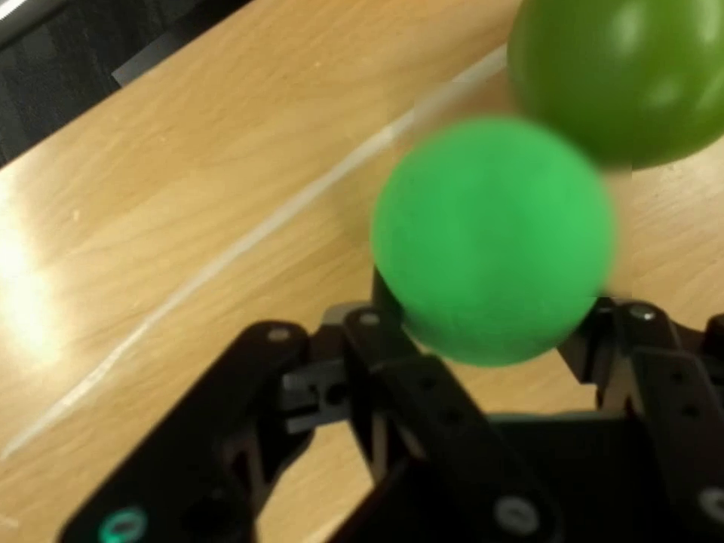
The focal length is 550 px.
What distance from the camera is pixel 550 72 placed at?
140 mm

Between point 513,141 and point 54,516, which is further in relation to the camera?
point 54,516

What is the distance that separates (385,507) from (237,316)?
124 mm

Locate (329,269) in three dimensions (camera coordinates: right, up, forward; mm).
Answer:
(-11, 1, 190)

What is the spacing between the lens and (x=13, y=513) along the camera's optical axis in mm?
196

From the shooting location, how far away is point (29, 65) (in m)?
0.950

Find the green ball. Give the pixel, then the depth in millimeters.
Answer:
[494, 241], 125 millimeters

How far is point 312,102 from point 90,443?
0.138 metres

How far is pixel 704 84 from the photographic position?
125mm

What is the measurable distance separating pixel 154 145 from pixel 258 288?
0.057m

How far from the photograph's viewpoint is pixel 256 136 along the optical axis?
184 millimetres

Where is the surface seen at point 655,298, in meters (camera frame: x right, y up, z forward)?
(0.106, -0.010, 0.194)

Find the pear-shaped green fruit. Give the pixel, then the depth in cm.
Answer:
(649,75), 12.6 cm

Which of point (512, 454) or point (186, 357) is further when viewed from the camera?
point (186, 357)

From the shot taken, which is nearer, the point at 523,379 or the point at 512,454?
the point at 512,454

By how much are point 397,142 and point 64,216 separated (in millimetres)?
111

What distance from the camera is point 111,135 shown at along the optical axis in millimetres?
183

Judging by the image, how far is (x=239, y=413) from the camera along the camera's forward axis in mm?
94

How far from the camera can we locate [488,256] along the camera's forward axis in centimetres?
12.5
